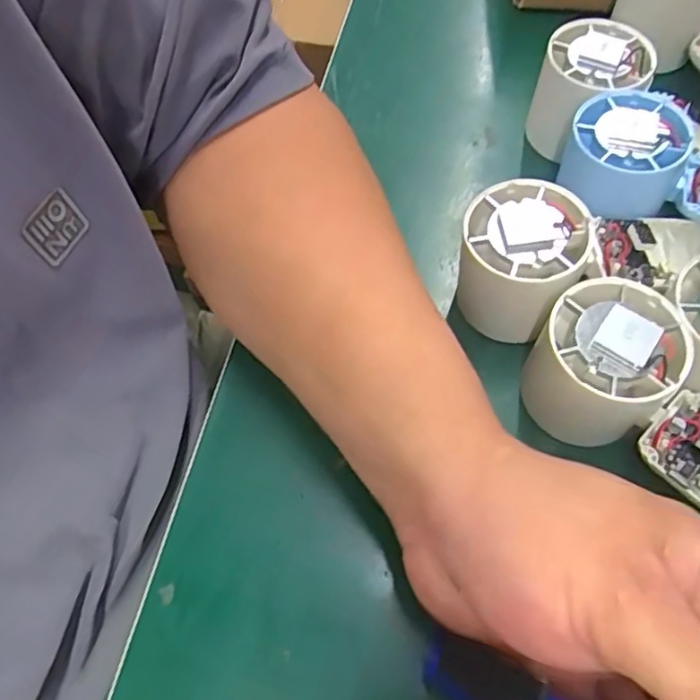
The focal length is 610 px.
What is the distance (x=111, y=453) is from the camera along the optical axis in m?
0.251

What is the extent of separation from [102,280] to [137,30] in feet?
0.299

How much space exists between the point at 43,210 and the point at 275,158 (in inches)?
3.53

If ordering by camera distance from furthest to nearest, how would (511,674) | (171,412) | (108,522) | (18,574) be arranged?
(171,412) → (108,522) → (18,574) → (511,674)

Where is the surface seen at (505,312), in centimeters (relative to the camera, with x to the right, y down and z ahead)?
(6.8, -1.6, 26.5)

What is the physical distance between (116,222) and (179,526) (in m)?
0.125

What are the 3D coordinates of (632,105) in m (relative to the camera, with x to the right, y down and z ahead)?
(0.134, -0.116, 0.285)

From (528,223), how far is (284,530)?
16.5 cm

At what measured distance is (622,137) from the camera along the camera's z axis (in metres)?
0.276

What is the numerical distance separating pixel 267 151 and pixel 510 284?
0.369 ft

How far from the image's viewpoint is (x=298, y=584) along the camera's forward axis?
0.247m

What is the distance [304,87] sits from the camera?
261 millimetres

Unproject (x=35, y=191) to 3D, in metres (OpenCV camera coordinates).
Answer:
(-0.101, -0.051, 0.198)

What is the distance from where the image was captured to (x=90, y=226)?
0.737 feet

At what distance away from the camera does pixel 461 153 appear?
34.5cm

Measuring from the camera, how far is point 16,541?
0.733 ft

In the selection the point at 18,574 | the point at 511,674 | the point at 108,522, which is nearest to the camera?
the point at 511,674

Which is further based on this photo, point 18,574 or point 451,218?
point 451,218

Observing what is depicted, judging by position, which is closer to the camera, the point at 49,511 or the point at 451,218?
the point at 49,511

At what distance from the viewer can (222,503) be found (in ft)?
0.857

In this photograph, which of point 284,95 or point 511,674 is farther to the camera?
point 284,95

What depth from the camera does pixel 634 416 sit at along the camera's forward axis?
0.799 ft

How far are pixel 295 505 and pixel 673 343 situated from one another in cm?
16.5
